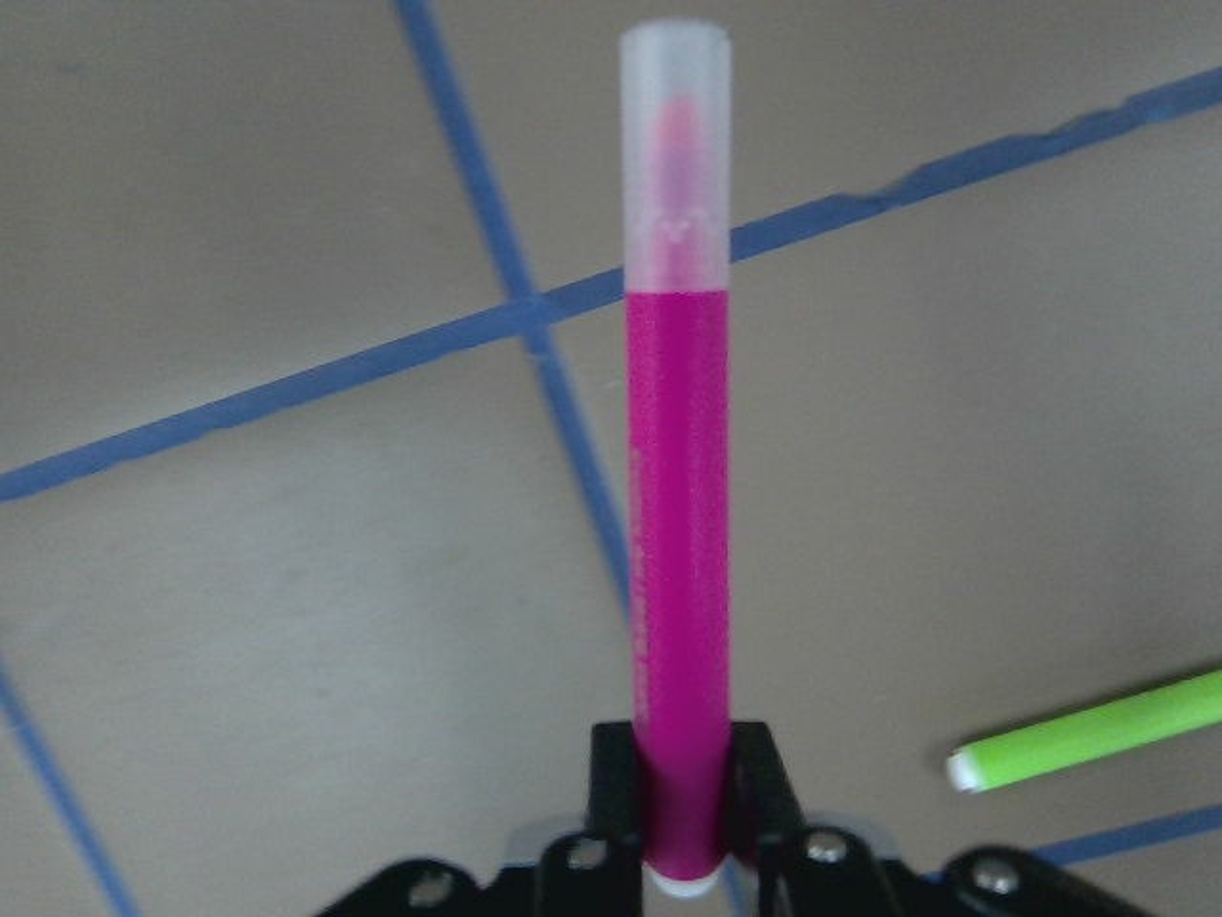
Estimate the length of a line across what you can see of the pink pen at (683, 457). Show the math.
Real span ≈ 1.4 cm
Opposite edges: (631, 457), (726, 457)
Apparent span = 726 - 631 = 95 px
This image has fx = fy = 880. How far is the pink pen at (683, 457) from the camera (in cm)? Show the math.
Distance = focal length * real span / apparent span = 880 * 1.4 / 95 = 13.0 cm
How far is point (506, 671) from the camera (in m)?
0.310
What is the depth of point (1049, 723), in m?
0.301
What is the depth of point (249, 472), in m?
0.297
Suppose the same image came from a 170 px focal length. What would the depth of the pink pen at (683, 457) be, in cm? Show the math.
Distance = focal length * real span / apparent span = 170 * 1.4 / 95 = 2.5 cm
